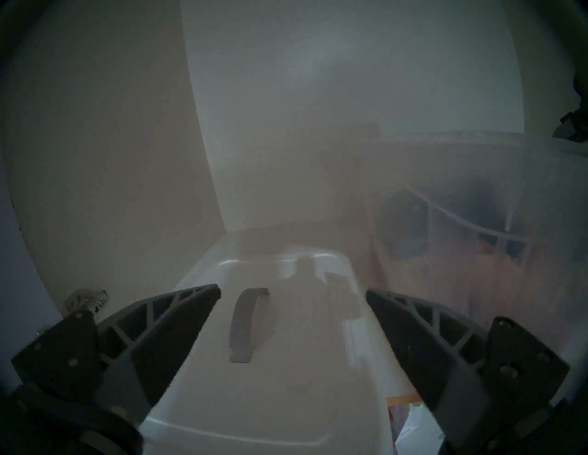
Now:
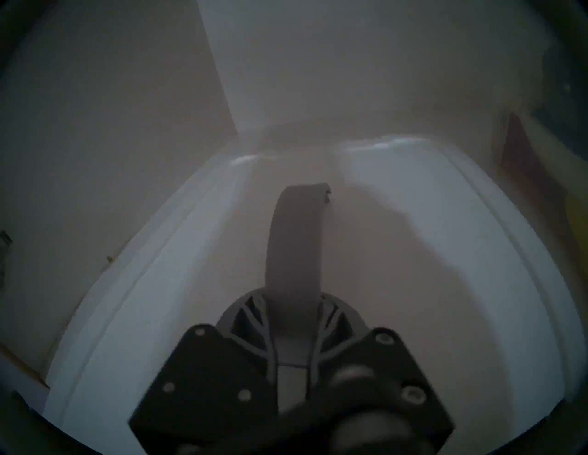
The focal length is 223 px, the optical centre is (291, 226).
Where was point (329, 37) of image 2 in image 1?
[283, 183]
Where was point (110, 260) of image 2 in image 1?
hidden
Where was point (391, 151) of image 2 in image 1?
[309, 261]
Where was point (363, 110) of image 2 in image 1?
[306, 226]
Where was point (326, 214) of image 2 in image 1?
[266, 297]
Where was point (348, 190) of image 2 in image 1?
[280, 285]
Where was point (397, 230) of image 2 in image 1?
[295, 305]
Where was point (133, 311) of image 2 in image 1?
hidden
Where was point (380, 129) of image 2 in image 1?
[311, 242]
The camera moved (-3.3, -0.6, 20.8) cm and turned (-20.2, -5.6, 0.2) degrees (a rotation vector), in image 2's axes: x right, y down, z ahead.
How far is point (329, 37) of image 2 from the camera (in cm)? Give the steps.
Same point in image 1: (283, 183)
Lens distortion: too large to triangulate
Depth by eye: about 34.5 cm
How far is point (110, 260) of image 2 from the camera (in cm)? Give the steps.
Same point in image 1: hidden, so can't triangulate
Depth by eye: about 20.4 cm
